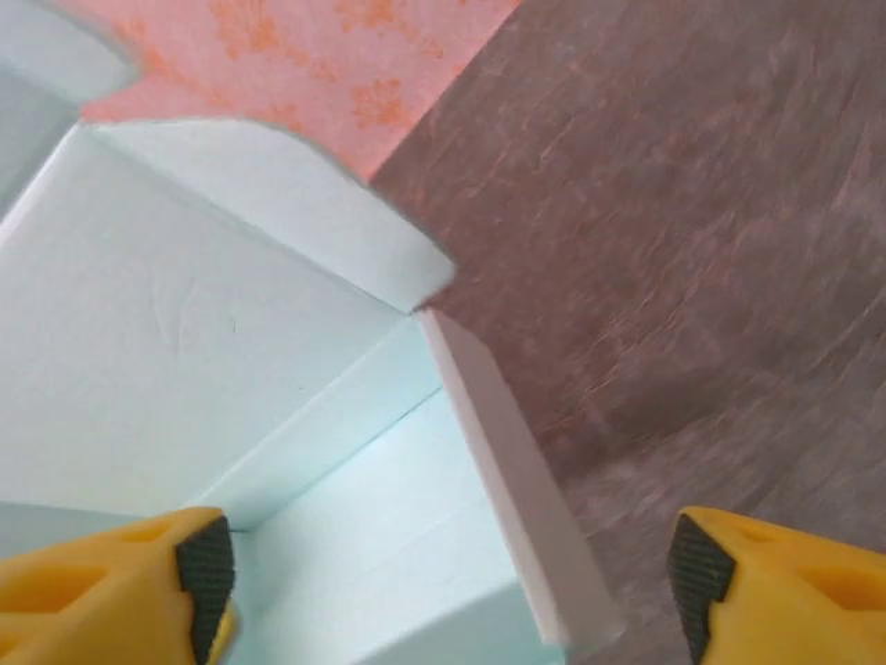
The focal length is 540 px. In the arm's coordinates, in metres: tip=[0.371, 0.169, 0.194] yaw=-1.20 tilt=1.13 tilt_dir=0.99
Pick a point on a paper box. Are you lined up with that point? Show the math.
Paper box: pixel (208, 347)
Going straight down, the gripper lands at: (829, 535)
Error right in the image ≈ -0.086 m
Error up in the image ≈ 0.053 m
Image right, in the arm's axes = (cos(yaw), sin(yaw)) = (cos(-1.20), sin(-1.20)) = (0.362, -0.932)
Image up, in the arm's axes = (-sin(yaw), cos(yaw)) = (0.932, 0.362)
Move = error right * image right + error up * image up = -0.086 * (0.362, -0.932) + 0.053 * (0.932, 0.362) = (0.018, 0.099) m
Goal = tip + move = (0.371, 0.169) + (0.018, 0.099) = (0.389, 0.268) m
Length of the move = sqrt(0.018^2 + 0.099^2) = 0.101 m
Lined up (within 0.02 m)? 0.101 >= 0.02, so no
